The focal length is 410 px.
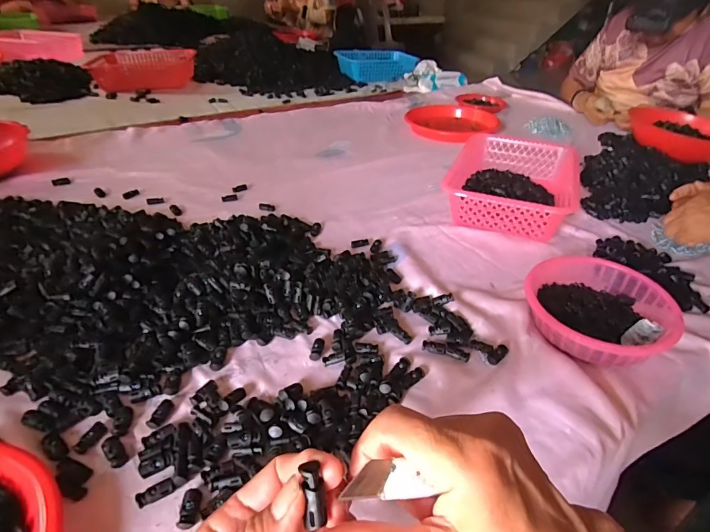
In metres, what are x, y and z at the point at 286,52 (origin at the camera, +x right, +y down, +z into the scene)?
(-0.224, -0.718, 1.425)

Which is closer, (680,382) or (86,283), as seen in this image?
(680,382)

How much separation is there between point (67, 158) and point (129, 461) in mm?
731

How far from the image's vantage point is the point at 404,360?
0.453 meters

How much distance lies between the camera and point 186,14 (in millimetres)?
2019

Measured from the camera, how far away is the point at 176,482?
0.357 meters

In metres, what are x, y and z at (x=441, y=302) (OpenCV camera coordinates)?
(0.111, 0.047, 0.519)

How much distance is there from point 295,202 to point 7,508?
524 mm

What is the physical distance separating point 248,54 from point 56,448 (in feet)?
4.407

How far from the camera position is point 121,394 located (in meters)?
0.429

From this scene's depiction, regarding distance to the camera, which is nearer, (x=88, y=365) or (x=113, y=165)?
(x=88, y=365)

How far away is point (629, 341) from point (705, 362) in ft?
0.316

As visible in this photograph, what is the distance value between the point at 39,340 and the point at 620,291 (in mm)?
691

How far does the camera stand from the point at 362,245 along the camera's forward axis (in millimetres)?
639

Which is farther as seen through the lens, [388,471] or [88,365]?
[88,365]

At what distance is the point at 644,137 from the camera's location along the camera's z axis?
878 millimetres

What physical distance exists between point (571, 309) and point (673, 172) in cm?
49.7

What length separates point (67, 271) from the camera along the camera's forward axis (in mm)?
534

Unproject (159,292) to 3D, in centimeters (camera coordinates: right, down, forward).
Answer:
(-23.9, 3.3, 53.9)

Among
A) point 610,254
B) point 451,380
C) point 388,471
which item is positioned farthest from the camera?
point 610,254

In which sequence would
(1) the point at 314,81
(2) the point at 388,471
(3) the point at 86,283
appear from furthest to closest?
(1) the point at 314,81
(3) the point at 86,283
(2) the point at 388,471

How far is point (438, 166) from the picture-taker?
858 millimetres

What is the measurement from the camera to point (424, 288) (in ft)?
1.798
